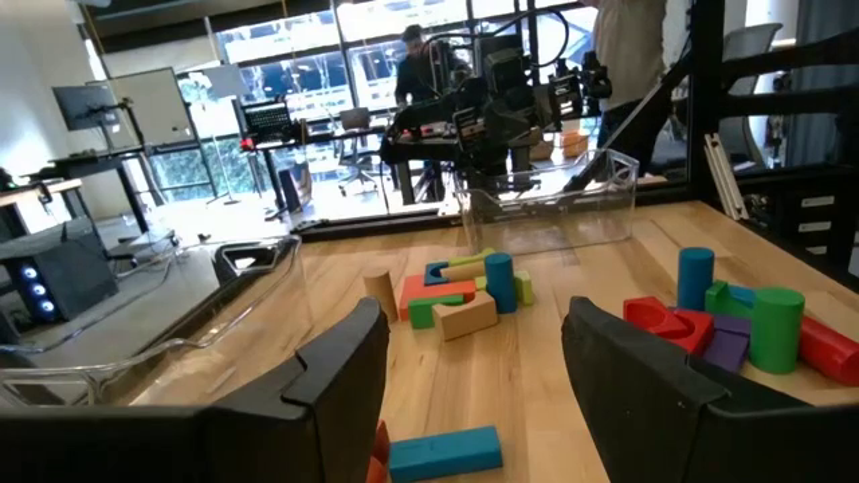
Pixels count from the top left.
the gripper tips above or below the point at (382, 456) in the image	Above
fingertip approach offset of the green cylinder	17.3 centimeters
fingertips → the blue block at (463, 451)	19.9 centimeters
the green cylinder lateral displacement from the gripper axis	Right by 23.2 centimeters
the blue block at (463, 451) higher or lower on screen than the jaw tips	Lower
